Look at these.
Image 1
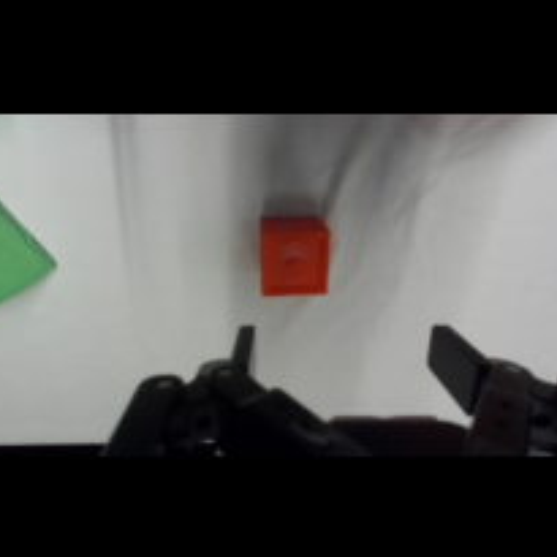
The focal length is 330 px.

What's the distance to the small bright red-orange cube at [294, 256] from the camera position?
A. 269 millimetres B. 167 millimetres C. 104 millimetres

A

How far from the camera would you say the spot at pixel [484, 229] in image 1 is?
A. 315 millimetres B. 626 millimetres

A

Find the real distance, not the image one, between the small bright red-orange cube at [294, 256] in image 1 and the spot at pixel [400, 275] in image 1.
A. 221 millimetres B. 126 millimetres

B

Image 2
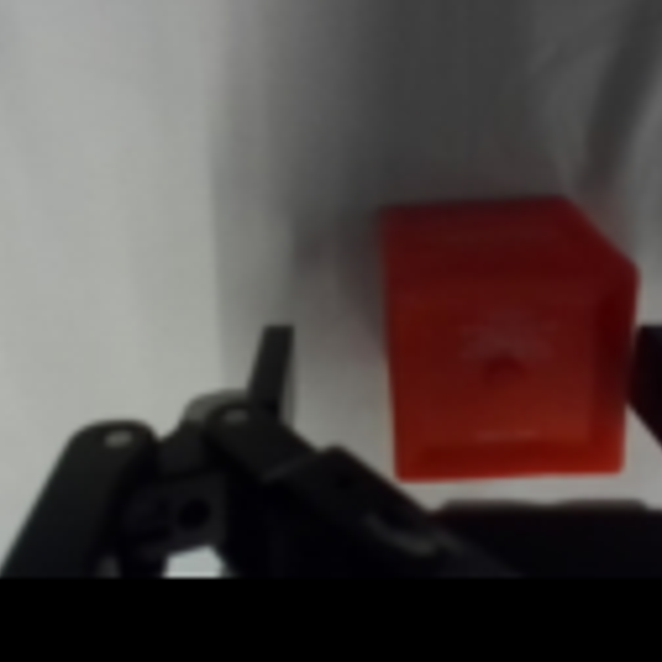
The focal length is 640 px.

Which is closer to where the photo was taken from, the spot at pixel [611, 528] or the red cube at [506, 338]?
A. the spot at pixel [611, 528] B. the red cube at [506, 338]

A

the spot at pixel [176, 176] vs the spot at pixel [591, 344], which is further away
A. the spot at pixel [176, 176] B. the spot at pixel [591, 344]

A

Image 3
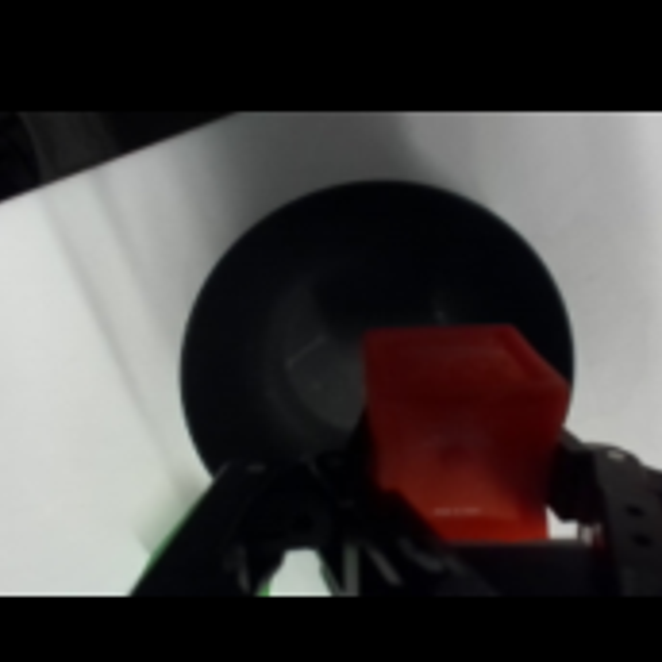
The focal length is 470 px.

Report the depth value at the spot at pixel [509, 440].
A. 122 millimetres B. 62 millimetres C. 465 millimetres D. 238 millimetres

A

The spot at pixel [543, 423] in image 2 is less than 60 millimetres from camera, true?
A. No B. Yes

A

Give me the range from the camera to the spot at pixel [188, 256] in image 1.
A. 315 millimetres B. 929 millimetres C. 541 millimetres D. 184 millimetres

A

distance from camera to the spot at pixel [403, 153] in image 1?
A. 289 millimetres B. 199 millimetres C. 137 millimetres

A

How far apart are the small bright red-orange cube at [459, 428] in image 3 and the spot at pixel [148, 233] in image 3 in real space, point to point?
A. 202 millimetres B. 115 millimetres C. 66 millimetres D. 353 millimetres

A

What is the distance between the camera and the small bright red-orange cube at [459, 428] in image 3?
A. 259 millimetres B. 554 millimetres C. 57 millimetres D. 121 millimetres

D

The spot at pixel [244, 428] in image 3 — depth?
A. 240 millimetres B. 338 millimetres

A

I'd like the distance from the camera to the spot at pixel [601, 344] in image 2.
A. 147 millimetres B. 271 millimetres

A

